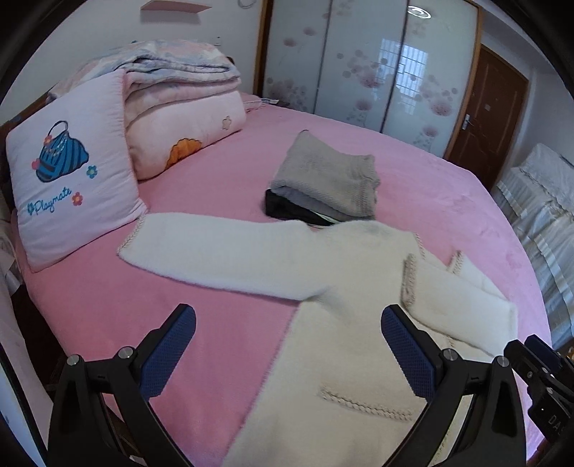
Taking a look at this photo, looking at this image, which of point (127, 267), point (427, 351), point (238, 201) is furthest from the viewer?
point (238, 201)

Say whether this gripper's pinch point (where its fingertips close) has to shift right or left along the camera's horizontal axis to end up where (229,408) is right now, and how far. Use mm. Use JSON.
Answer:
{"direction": "left", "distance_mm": 71}

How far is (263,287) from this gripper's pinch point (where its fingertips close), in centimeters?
22.2

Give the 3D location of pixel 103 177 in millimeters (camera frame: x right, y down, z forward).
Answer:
(-399, -146, 344)

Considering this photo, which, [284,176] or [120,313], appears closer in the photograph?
[120,313]

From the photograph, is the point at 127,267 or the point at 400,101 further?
the point at 400,101

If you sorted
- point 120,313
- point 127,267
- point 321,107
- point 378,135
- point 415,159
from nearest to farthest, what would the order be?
point 120,313, point 127,267, point 415,159, point 378,135, point 321,107

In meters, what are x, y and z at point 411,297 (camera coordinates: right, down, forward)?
(0.226, 0.097, 0.341)

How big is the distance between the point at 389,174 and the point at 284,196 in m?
0.542

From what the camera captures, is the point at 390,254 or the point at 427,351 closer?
the point at 427,351

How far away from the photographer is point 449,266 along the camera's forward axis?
1.415ft

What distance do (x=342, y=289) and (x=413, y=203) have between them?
0.486 m

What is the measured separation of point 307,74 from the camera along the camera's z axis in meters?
1.727

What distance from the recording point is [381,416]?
8.30 inches

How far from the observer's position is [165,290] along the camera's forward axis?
330 millimetres

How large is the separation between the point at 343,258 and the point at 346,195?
6.40 inches

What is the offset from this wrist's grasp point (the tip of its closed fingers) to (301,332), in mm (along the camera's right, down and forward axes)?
(23, 93, 172)

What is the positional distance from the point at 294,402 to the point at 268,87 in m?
2.585

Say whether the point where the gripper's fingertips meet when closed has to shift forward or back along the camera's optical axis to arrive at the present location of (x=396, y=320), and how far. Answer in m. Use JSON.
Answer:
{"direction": "back", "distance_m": 0.039}

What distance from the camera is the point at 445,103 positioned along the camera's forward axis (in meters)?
1.333

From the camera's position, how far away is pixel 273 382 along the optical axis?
0.243m

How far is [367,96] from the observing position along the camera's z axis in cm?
165.7

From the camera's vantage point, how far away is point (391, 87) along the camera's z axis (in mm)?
1494

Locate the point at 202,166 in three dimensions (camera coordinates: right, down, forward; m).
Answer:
(-0.269, -0.249, 0.649)

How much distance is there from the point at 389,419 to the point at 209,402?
243 millimetres

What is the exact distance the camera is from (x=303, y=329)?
0.307 meters

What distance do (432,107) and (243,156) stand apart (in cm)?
193.7
